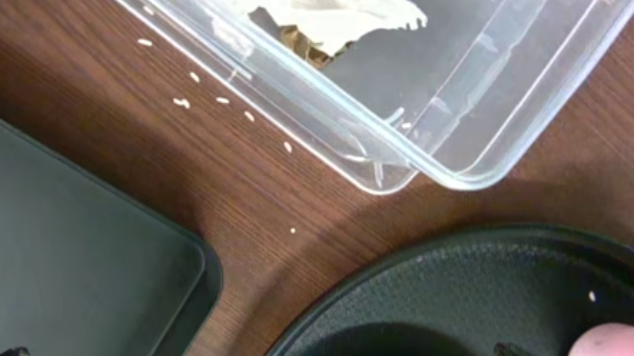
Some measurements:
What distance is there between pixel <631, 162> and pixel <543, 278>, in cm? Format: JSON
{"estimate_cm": 9.7}
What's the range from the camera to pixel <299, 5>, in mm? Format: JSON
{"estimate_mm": 231}
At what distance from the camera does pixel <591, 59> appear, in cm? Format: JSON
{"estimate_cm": 19.1}
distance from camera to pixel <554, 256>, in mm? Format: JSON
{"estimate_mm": 308}
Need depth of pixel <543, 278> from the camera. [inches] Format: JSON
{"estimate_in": 12.1}
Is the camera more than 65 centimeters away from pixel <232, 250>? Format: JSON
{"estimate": false}
